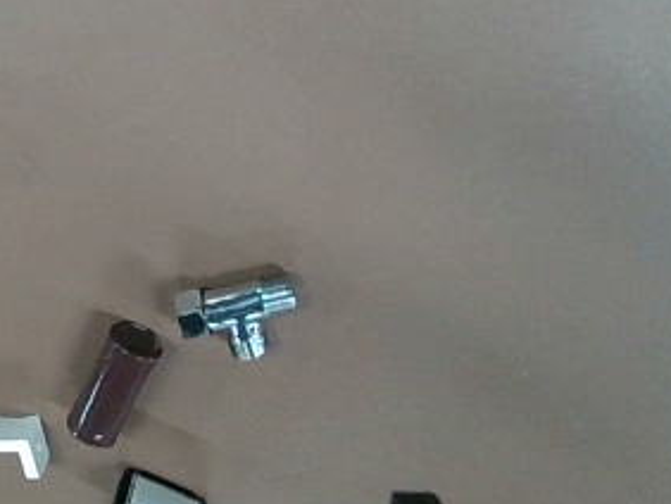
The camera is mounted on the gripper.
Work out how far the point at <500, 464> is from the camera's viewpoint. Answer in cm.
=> About 51.4 cm.
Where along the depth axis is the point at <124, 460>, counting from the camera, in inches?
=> Maybe 19.7 in.
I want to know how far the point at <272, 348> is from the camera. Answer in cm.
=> Estimated at 47.9 cm.
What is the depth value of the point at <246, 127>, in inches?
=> The point at <246, 127> sits about 17.0 in away.
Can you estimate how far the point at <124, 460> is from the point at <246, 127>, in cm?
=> Straight line: 20.1 cm.
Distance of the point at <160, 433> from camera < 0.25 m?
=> No
